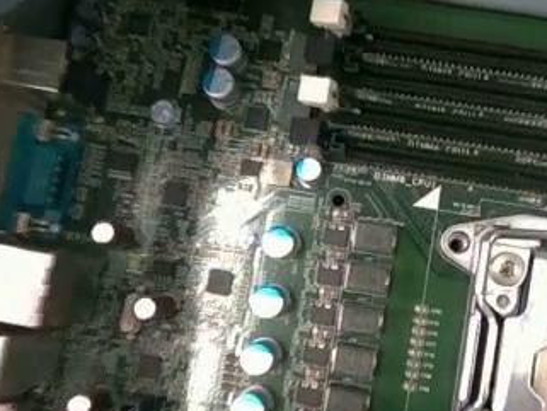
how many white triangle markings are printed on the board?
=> Just one
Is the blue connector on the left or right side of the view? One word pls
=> Left
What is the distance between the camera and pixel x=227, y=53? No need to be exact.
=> 18 cm.
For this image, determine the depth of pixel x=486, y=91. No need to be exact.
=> 17 cm.
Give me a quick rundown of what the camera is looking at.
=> It's a close view of a green circuit board, with dark memory slots at the upper right and part of a metal socket frame at the lower right. Round capacitors and square dark components run down the middle, with a bright glare nearby. A blue connector and some metal port housings sit along the left edge.
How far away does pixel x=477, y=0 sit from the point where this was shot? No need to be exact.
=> 18 cm.
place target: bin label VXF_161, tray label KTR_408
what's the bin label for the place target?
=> The bin label is VXF_161.
